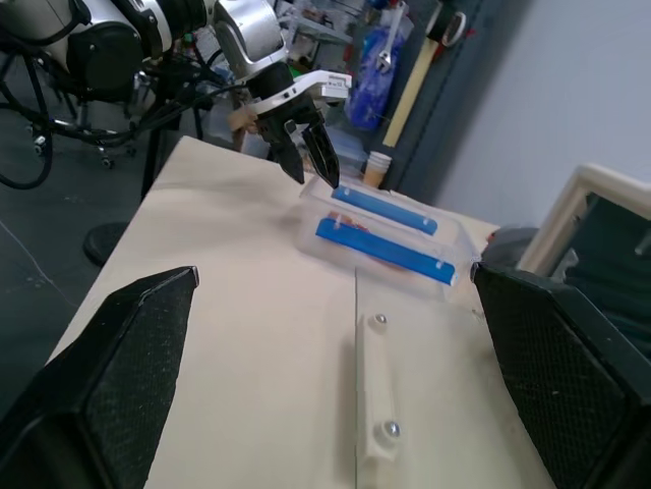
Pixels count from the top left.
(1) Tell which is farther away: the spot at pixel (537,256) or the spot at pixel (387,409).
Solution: spot at pixel (537,256)
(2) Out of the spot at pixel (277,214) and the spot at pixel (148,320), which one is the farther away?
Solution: spot at pixel (277,214)
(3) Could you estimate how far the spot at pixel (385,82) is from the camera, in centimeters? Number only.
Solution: 126.0
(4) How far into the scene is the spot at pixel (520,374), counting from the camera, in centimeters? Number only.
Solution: 8.1
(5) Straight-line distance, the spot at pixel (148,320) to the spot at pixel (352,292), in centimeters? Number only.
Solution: 35.1
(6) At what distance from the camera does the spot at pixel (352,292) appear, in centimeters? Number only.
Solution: 41.7
